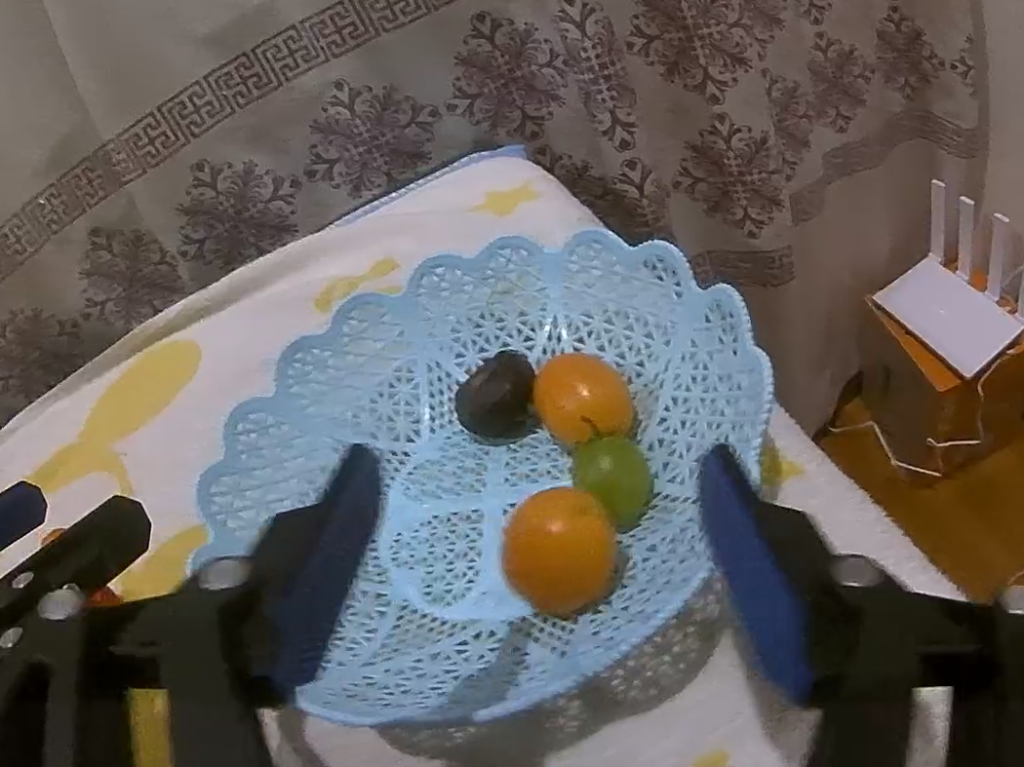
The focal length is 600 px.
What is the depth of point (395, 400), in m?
0.280
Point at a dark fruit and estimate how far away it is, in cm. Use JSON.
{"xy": [494, 397], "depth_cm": 24.6}
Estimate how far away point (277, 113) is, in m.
0.525
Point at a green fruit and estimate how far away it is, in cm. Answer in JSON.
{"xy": [609, 467], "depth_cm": 19.6}
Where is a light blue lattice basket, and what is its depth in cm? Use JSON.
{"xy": [435, 638], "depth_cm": 18.4}
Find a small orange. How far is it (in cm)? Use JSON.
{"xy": [560, 538], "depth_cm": 17.0}
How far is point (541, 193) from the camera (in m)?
0.426
